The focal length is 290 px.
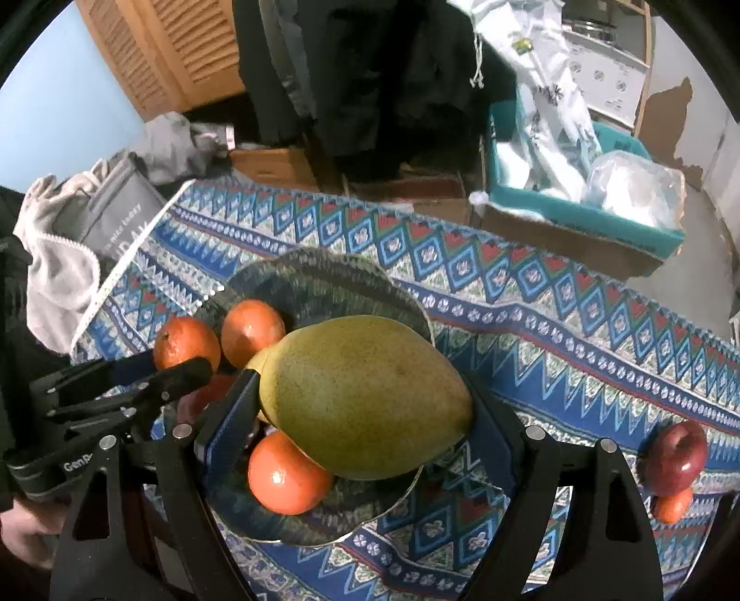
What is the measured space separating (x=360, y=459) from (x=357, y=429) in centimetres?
1.3

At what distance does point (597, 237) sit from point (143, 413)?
1.620 feet

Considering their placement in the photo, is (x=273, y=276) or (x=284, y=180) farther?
(x=284, y=180)

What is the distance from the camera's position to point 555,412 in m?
0.163

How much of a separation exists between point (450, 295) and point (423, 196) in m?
0.433

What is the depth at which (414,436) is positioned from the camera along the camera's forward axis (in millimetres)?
83

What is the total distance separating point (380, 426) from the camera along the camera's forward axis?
0.271ft

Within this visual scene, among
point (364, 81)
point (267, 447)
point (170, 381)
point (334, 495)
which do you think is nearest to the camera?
point (170, 381)

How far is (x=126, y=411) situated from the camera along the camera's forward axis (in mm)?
86

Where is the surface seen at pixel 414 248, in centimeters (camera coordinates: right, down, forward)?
(5.3, -4.8, 26.4)

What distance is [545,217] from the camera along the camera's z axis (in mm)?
312

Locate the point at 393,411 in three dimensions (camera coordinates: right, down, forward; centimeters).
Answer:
(1.1, 3.5, 8.3)

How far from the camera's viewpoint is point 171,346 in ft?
0.479

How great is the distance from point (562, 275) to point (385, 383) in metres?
0.206

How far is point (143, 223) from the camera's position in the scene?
0.475 metres

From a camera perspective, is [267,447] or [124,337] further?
[124,337]

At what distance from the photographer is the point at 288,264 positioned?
27.6 centimetres
